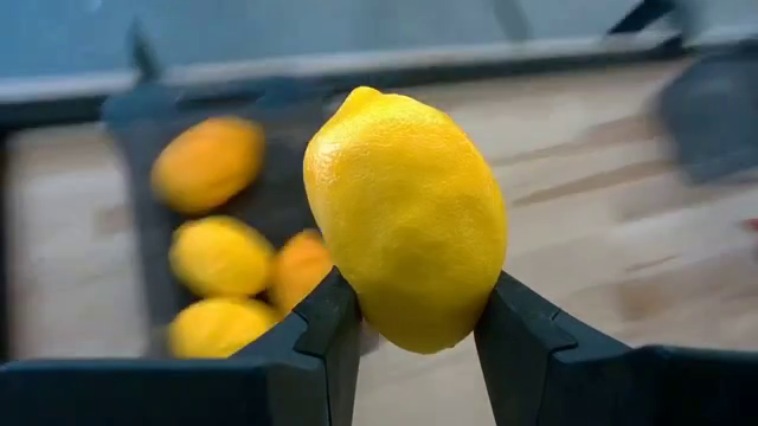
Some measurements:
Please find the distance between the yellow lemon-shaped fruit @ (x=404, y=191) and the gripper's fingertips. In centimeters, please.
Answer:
About 3.8 cm straight-line.
